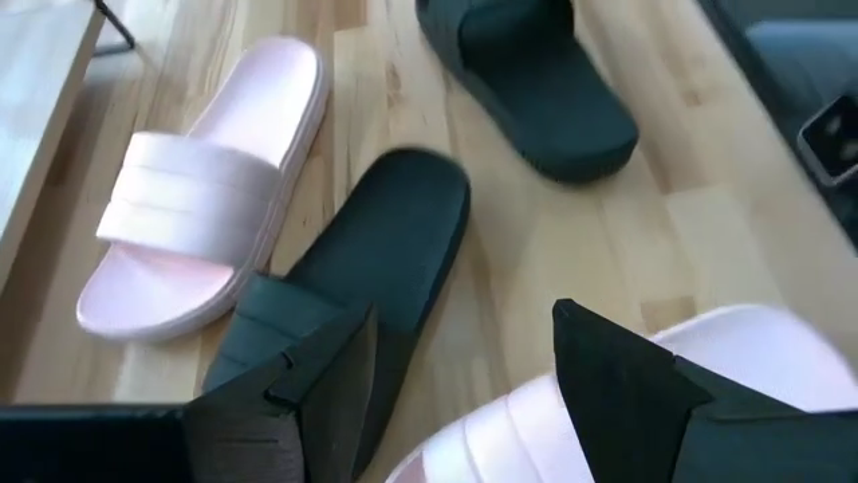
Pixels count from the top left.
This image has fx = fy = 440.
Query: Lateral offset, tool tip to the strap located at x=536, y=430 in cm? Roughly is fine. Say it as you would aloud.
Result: right four centimetres
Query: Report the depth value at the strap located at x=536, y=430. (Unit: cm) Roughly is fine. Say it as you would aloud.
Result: twenty centimetres
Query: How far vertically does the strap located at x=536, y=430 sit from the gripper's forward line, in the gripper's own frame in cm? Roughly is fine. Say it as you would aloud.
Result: down nine centimetres
